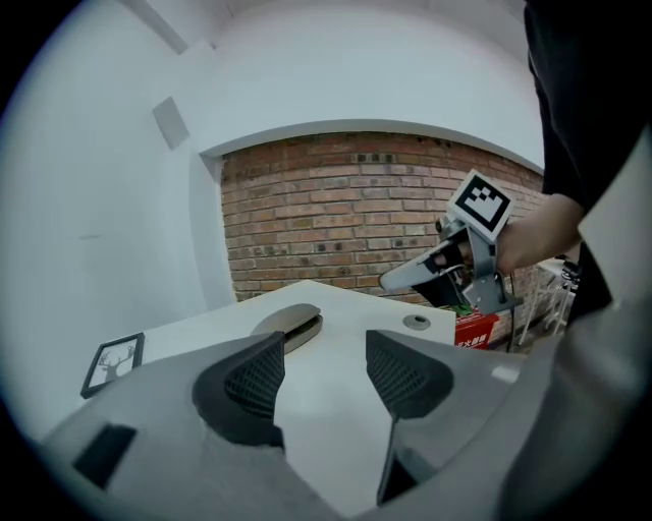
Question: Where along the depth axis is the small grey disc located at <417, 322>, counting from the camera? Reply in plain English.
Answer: Roughly 324mm.

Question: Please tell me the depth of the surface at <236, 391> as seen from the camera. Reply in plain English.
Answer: It's roughly 45mm from the lens.

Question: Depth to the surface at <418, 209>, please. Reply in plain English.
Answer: It's roughly 656mm from the lens.

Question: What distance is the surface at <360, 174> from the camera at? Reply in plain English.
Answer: About 647mm from the camera.

